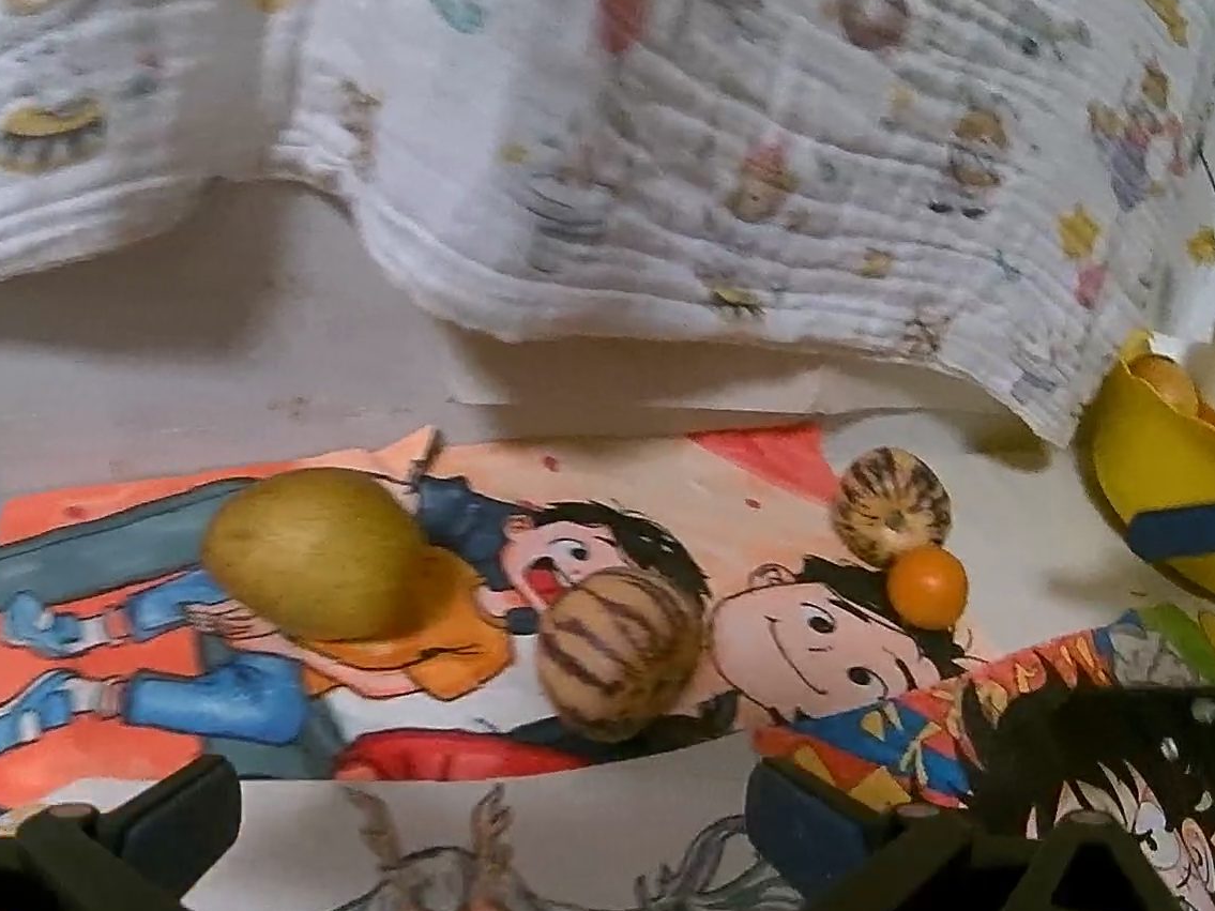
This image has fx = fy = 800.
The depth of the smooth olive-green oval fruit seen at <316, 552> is 22.8 centimetres.
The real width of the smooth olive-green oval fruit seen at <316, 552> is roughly 6.7 centimetres.
